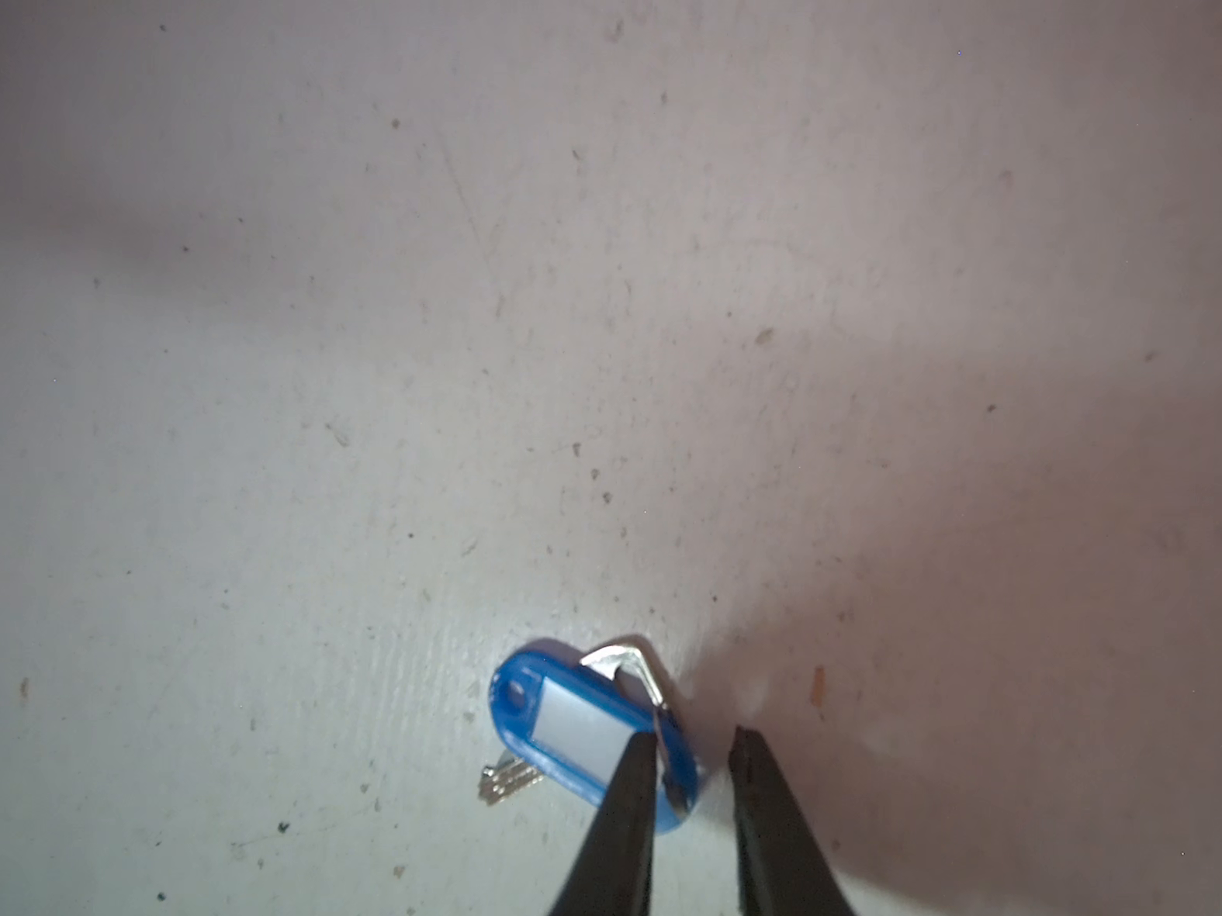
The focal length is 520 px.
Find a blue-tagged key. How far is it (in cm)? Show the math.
Location: (565, 715)
Opposite edges: (587, 800), (603, 647)
Size in pixels = sqrt((603 - 587)^2 + (800 - 647)^2) = 154 px
Real size: about 3.0 cm
Depth = focal length * real size / size in pixels = 520 * 3.0 / 154 = 10.1 cm
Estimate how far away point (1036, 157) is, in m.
0.08
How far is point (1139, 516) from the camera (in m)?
0.08
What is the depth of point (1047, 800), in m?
0.09
